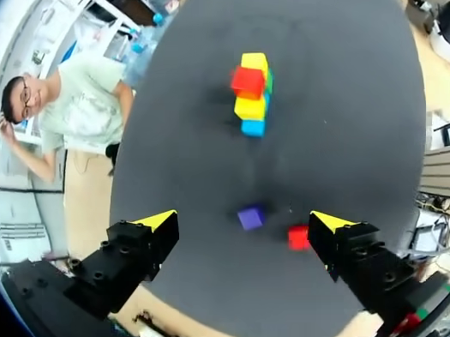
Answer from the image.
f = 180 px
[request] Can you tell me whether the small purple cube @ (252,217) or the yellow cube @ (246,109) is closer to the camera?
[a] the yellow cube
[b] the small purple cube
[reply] [a] the yellow cube
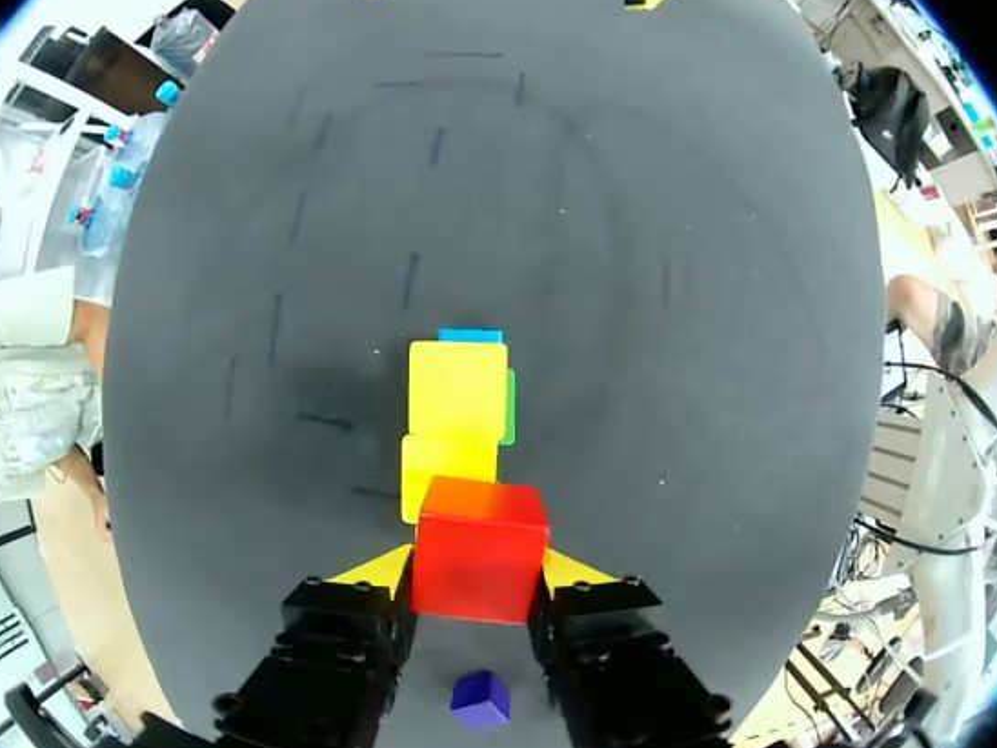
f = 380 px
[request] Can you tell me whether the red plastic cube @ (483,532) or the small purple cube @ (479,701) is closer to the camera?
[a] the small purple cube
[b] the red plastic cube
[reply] [b] the red plastic cube
